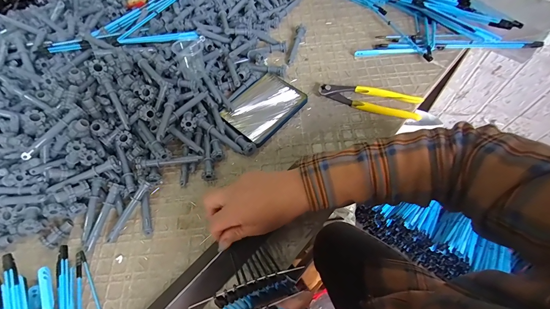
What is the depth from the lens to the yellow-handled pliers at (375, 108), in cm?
46.5
